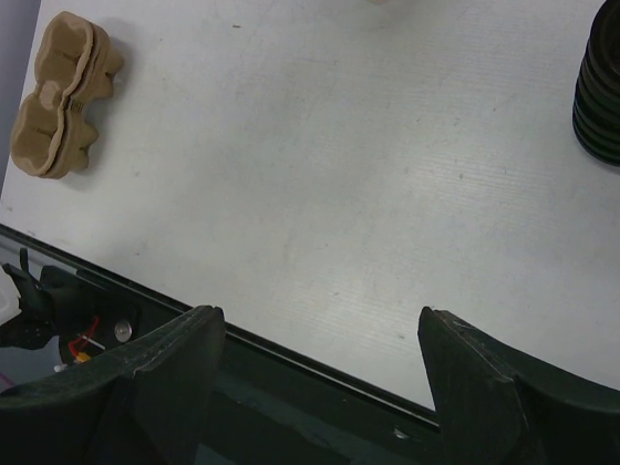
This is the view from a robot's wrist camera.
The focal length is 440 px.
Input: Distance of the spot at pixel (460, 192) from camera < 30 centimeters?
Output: no
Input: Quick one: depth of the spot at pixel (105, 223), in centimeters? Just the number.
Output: 61.7
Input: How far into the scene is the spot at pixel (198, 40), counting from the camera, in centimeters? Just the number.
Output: 55.3
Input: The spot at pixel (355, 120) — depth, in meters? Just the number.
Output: 0.459
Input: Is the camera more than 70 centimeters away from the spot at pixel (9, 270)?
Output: no
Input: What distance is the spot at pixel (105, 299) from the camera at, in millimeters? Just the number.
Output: 596
